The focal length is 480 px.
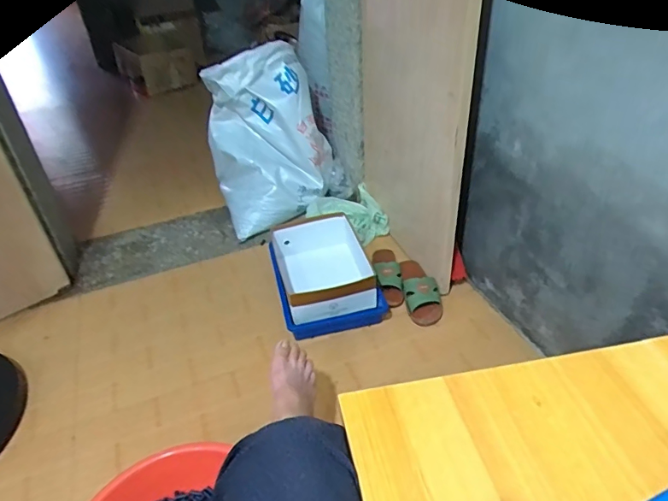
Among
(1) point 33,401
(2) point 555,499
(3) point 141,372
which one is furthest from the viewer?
(3) point 141,372

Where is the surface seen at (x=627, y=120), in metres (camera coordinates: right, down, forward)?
(0.452, -0.199, 0.731)

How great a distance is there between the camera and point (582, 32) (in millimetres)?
748

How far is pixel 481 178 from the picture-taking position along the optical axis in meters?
1.103

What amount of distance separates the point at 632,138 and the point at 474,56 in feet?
0.998

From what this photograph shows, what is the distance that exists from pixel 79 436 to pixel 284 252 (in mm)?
632

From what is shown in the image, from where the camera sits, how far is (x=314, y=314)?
3.696 ft

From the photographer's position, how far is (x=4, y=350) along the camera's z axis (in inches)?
44.52

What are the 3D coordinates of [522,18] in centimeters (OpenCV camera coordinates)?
(32.9, -40.5, 83.0)

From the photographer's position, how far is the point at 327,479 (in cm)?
33.0

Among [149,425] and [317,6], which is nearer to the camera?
[149,425]

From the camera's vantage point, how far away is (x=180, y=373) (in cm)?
105.6

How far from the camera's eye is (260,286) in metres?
1.281

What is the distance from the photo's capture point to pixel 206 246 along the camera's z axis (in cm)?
144.9

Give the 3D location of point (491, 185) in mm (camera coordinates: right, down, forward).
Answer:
(357, -148, 1075)

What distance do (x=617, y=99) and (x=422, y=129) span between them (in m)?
0.454

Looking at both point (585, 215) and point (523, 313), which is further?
point (523, 313)

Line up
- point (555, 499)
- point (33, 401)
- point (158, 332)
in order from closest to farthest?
point (555, 499) < point (33, 401) < point (158, 332)

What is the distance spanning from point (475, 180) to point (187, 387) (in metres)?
0.801

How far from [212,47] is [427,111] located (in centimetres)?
200.8

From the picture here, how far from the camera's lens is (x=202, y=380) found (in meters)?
1.049

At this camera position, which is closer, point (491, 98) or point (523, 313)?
point (491, 98)

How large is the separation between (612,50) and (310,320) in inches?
30.59
